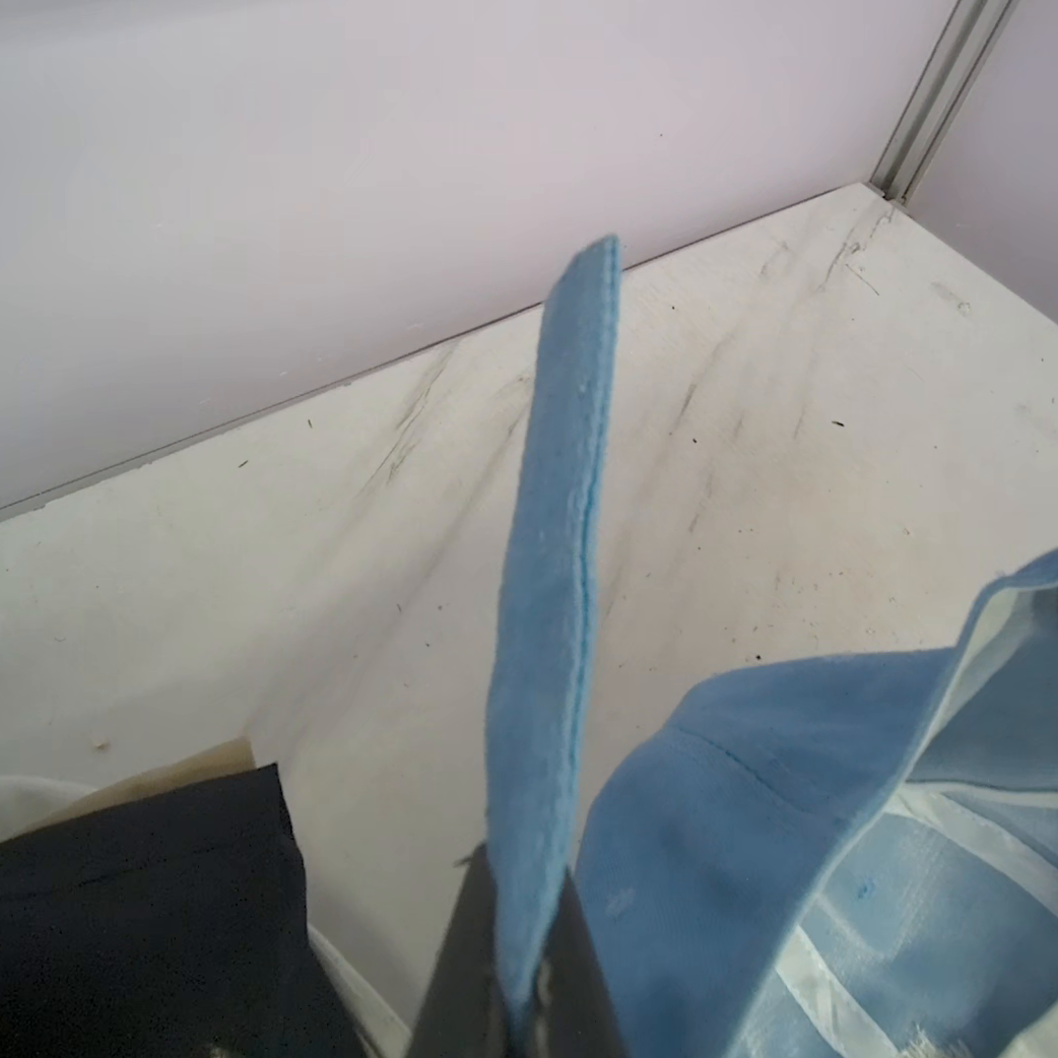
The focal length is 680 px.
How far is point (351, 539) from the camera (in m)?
0.361
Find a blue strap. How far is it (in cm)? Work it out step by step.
Pixel: (549, 619)
Edge pixels: (499, 626), (594, 636)
Size in the image = sqrt((594 - 499)^2 + (636 - 626)^2) = 96 px
Actual size ≈ 1.2 cm
Depth = focal length * actual size / size in the image = 680 * 1.2 / 96 = 8.5 cm
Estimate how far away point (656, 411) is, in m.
0.432
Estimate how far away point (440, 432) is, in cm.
40.8
